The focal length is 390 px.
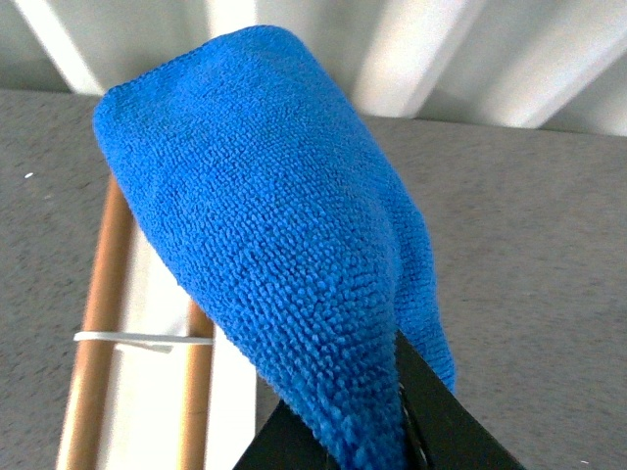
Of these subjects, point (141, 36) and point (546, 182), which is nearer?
point (141, 36)

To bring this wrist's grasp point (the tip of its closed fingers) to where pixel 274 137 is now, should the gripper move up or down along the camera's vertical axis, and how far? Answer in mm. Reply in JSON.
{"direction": "up", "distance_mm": 49}

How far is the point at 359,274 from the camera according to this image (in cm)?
7.4

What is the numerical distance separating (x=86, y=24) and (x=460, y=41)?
324mm

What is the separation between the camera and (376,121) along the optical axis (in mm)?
435

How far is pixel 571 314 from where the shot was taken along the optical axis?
374mm

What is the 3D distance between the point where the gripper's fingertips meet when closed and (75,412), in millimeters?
128

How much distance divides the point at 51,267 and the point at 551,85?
1.612 ft

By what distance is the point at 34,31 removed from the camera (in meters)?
0.33

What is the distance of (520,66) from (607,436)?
35.6 centimetres

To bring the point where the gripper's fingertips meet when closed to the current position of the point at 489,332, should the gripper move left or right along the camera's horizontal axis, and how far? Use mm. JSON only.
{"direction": "right", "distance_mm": 152}

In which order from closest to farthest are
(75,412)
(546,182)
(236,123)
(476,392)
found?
(236,123) < (75,412) < (476,392) < (546,182)

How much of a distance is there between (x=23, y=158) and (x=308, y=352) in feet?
1.31

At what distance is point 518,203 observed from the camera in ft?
1.38

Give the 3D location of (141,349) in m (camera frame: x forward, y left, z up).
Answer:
(0.175, 0.077, -0.049)

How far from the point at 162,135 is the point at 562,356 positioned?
0.39 metres

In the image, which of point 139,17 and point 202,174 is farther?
point 139,17

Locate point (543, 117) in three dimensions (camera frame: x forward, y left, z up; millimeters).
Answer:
(442, -263, 141)

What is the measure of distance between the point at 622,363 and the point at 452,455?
415mm

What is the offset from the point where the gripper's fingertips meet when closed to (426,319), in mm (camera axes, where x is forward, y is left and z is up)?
(24, -28, -4)

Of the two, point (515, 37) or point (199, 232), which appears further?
point (515, 37)

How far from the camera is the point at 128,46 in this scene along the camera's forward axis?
36.4cm

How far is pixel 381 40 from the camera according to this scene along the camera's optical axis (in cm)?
35.4

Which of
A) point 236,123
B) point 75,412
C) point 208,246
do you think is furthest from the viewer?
point 75,412

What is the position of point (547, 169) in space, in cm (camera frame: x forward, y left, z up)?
(44.5, -26.9, 8.1)

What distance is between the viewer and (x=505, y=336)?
355 mm

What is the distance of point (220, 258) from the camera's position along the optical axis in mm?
80
